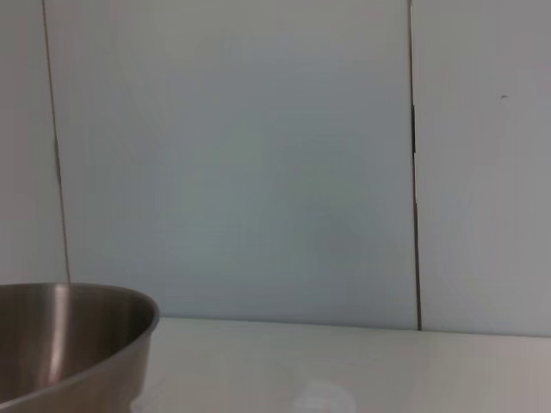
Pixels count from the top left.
The point at <294, 282> is how far from the camera?
A. 54 cm
B. 36 cm
C. 82 cm
D. 123 cm
=> A. 54 cm
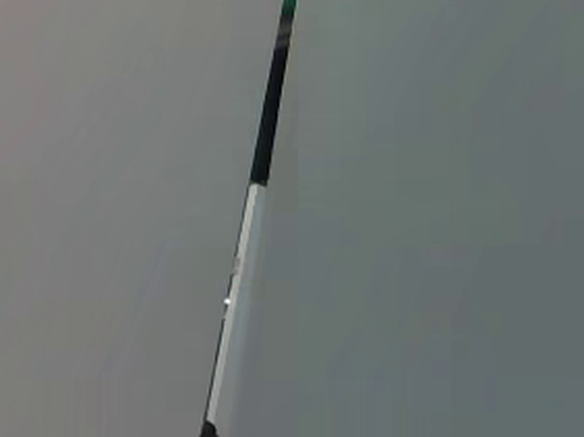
The point at <187, 96> is how far from the camera?
A. 55 cm
B. 32 cm
C. 94 cm
D. 163 cm
=> A. 55 cm
